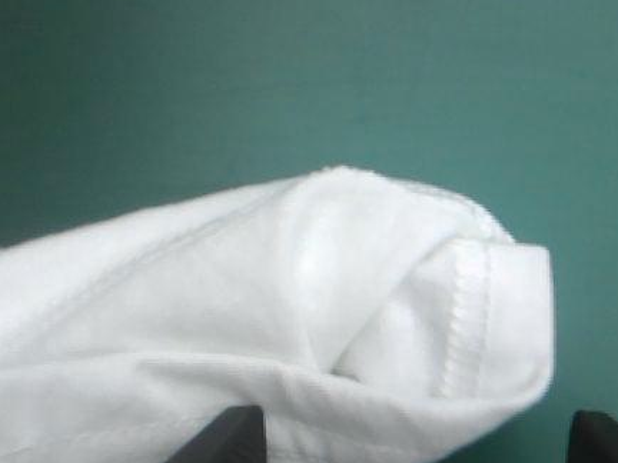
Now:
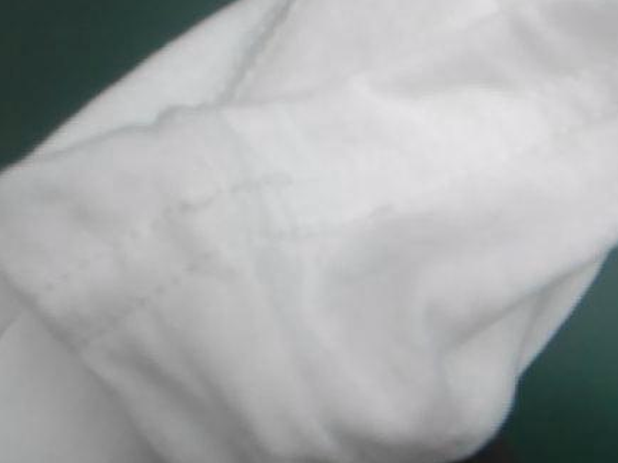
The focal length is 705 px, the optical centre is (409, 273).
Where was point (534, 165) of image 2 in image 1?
[241, 222]
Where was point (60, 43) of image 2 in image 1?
out of view
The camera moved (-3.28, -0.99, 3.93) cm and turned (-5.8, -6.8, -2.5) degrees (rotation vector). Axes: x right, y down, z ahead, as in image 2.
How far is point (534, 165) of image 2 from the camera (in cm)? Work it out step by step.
Same point in image 1: (241, 222)
Lens distortion: small
Corrected for the turn = (241, 222) rotated by (5.8, 6.8, 2.5) degrees = (330, 146)
Shift in x = 330 - 534 = -204 px
Pixels from centre = 330 - 409 = -79 px
Depth = (focal length * move right - pixels from centre * move ahead) / shift = (705 * (-3.28) - (-79) * 3.93) / (-204) = (-2312.4 - (-310.47)) / (-204) = -2001.93 / (-204) = 9.8 cm
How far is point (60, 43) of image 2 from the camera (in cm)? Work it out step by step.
Same point in image 1: out of view, so can't triangulate
Depth by eye ~ 11.1 cm
